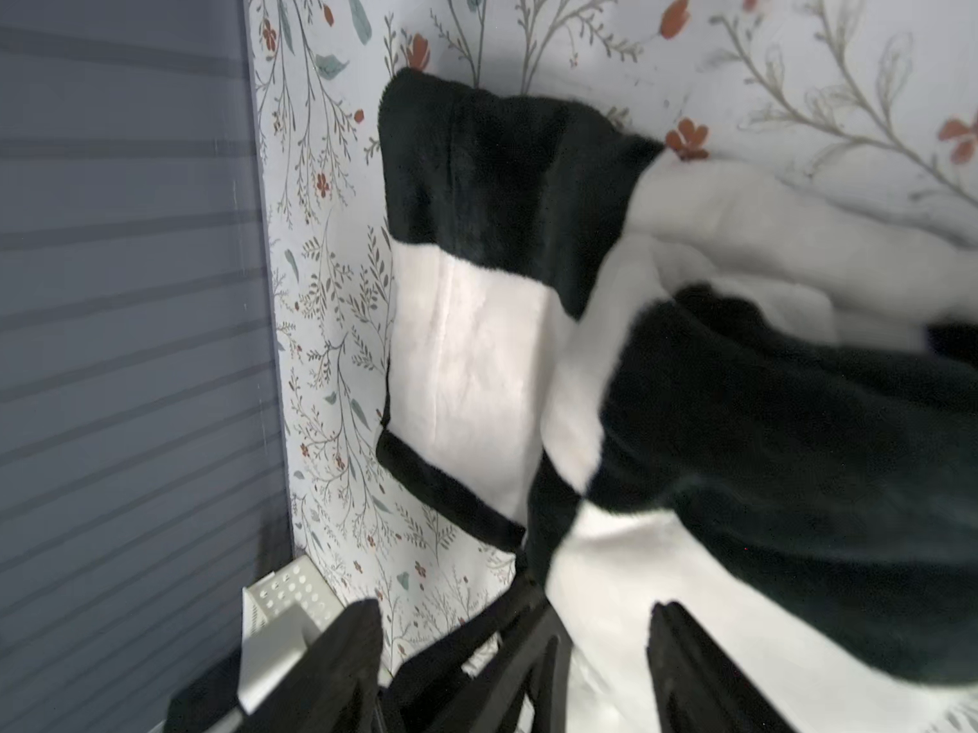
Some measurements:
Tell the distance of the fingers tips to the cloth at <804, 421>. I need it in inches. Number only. 3.0
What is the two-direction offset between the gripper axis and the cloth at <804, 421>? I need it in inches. right 2.5, up 1.4
